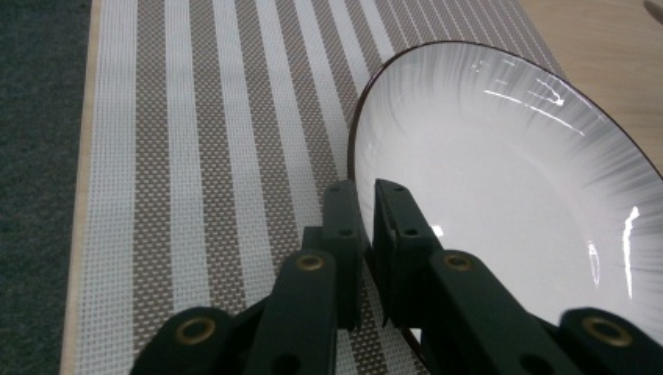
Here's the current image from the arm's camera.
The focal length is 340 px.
**Question:** What distance separates the placemat at (235,141) from the camera (inches)? Just the number.
**Answer:** 5.6

**Question:** What depth would a depth sensor at the camera report for pixel (523,238) (inches)? Just the number.
**Answer:** 6.7

**Question:** Estimate how far from the lens the plate at (507,194) is. (in inches) Just the number.
**Answer:** 7.0

**Question:** camera to pixel (533,53) distance pls
(in inches) Just the number.
**Answer:** 10.1

**Question:** Can you measure the placemat at (235,141) to pixel (580,211) (inches)? Just the number.
**Answer:** 7.4

**Question:** Estimate the distance that separates the plate at (507,194) and pixel (577,238). (in inches) Just the number.
**Answer:** 1.8

